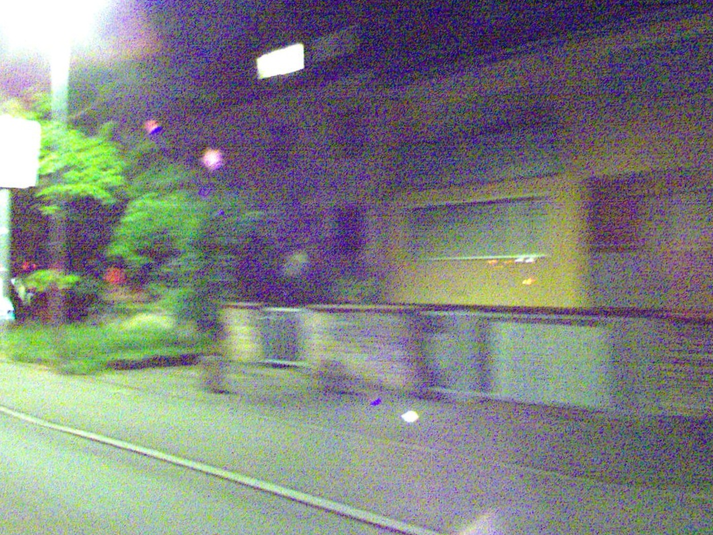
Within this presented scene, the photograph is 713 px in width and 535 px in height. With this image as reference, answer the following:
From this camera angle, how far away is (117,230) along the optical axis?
1378 cm

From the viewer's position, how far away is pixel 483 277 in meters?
15.7

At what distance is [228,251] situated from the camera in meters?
12.8

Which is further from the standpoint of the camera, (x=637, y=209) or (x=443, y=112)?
(x=443, y=112)

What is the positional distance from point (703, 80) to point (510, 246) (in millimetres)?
4689

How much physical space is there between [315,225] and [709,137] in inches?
326

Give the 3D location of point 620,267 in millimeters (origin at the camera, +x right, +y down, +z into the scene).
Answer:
(5069, 0, 14041)

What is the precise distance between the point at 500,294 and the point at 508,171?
2636 mm

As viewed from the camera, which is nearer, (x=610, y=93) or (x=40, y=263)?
(x=610, y=93)

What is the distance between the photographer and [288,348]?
38.8 feet

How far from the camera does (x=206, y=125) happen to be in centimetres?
2291

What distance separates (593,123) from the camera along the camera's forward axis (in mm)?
14409

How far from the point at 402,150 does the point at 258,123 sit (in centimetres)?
635

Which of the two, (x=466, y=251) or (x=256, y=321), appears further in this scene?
(x=466, y=251)

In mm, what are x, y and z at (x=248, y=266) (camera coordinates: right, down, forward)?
(-2221, -23, 13549)

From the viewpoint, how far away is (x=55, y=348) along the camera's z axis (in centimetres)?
1064

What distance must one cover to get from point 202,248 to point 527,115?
8457 millimetres

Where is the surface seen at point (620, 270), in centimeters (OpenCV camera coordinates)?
(507, 5, 1404)

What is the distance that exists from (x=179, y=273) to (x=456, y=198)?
6627 millimetres

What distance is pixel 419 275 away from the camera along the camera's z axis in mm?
16700

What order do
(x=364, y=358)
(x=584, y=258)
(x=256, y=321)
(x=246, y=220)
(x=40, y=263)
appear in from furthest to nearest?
(x=40, y=263), (x=584, y=258), (x=246, y=220), (x=256, y=321), (x=364, y=358)

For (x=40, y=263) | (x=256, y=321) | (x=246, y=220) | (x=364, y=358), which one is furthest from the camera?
(x=40, y=263)

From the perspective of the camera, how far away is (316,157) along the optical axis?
1996 cm
